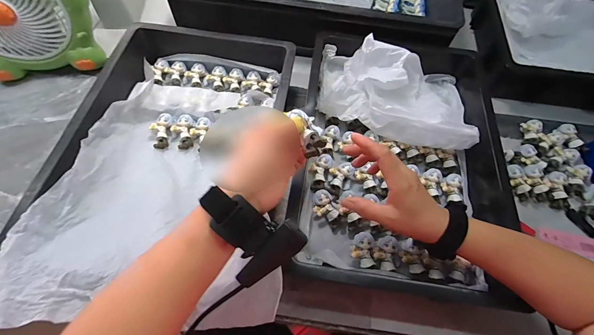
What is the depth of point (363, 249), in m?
0.421
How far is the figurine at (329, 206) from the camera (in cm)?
45.8
